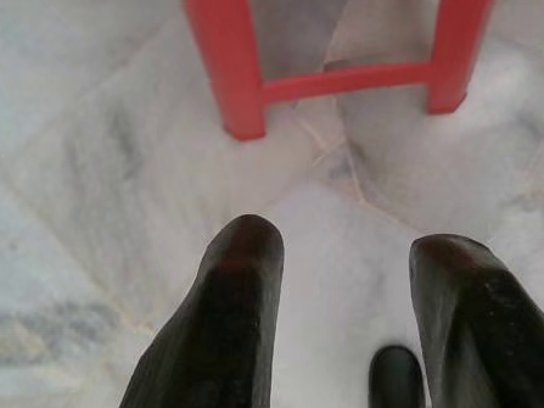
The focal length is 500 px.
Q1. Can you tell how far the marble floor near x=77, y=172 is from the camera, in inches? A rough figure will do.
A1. The depth is 30in.

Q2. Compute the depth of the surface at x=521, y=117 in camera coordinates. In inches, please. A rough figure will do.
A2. 27in or so.

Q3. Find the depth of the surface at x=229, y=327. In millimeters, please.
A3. Looks like 65mm.

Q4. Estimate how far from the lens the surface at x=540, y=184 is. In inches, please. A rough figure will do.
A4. The surface at x=540, y=184 sits about 26in away.

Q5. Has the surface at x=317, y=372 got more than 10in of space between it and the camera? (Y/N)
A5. Y

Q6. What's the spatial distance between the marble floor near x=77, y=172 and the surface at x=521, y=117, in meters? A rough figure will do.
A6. It's about 0.65m.

